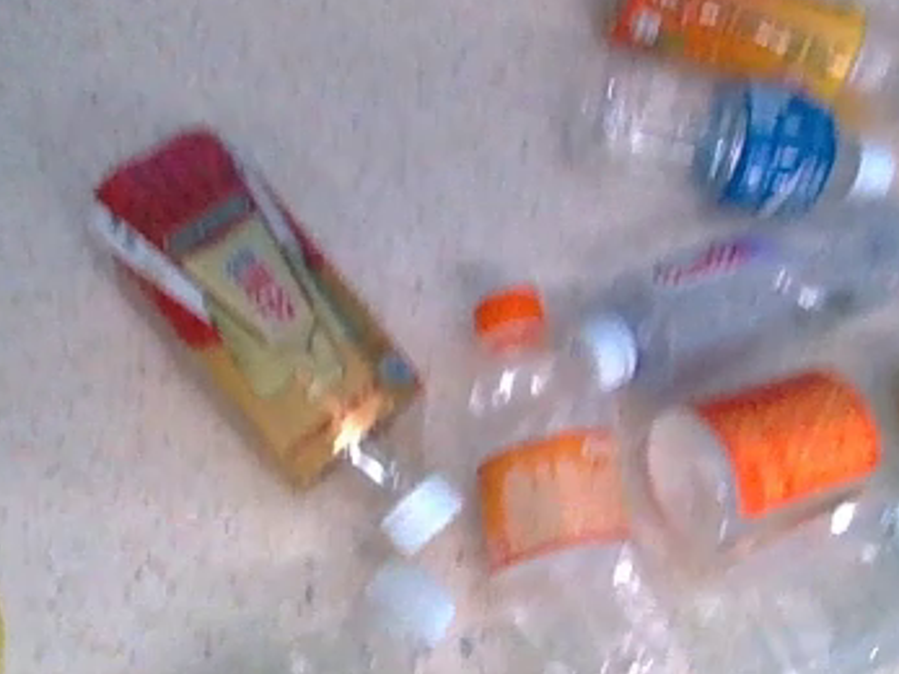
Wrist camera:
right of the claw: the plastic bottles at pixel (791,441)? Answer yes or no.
yes
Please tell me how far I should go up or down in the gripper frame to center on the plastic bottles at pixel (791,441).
down by 18.2 cm
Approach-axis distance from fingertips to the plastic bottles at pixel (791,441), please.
~25.1 cm
